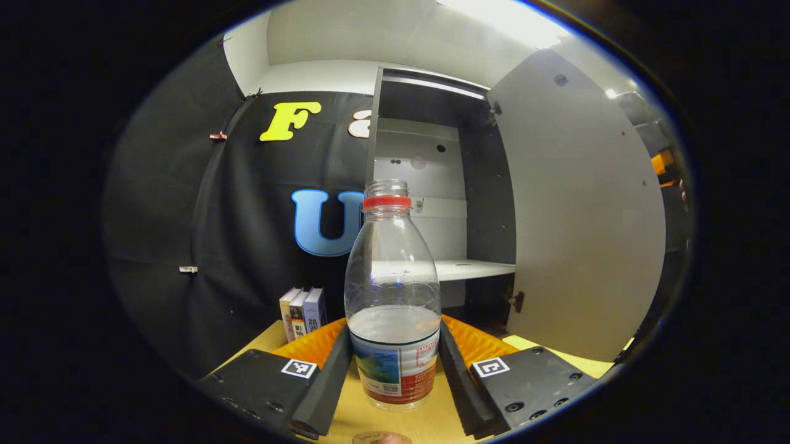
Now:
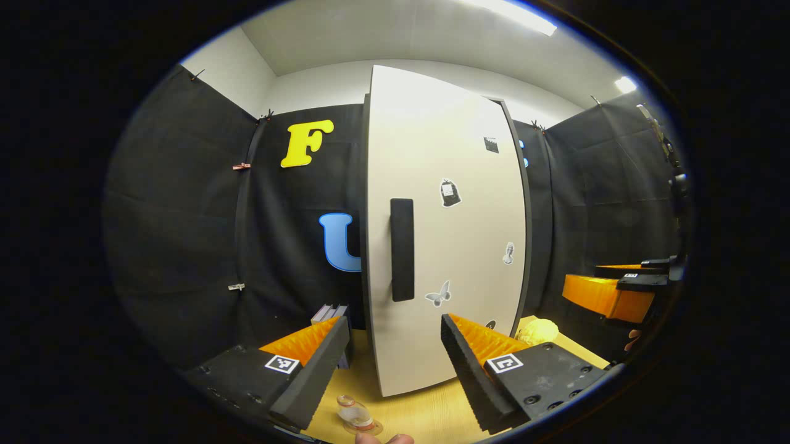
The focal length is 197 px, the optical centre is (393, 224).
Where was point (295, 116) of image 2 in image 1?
[284, 96]
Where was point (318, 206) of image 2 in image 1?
[292, 182]
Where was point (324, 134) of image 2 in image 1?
[310, 114]
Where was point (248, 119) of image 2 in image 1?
[238, 94]
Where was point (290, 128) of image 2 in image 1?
[276, 106]
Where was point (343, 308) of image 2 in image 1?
[318, 291]
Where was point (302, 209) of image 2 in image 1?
[273, 184]
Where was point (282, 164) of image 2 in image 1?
[262, 137]
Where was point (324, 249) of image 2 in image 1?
[294, 228]
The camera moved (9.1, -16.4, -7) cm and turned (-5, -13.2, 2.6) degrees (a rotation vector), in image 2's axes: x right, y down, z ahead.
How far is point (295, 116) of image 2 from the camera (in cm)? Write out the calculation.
In image 1: (284, 96)
Lens distortion: too large to triangulate
Estimated depth ≈ 90.6 cm
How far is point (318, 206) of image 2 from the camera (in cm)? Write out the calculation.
In image 1: (292, 182)
Lens distortion: too large to triangulate
Estimated depth ≈ 88.6 cm
